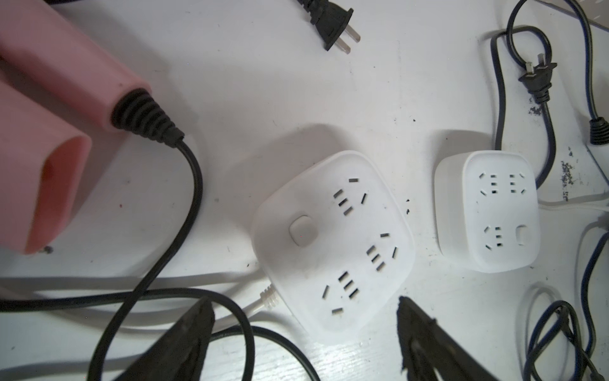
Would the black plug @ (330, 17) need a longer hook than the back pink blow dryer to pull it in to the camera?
Yes
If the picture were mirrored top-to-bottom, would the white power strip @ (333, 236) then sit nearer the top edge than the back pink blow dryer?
Yes
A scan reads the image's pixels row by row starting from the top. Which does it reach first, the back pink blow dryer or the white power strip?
The back pink blow dryer
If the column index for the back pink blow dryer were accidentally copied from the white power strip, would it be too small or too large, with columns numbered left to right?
Too large
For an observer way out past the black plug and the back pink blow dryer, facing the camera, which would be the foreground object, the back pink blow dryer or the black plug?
The black plug
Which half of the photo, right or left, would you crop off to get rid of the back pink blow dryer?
Left
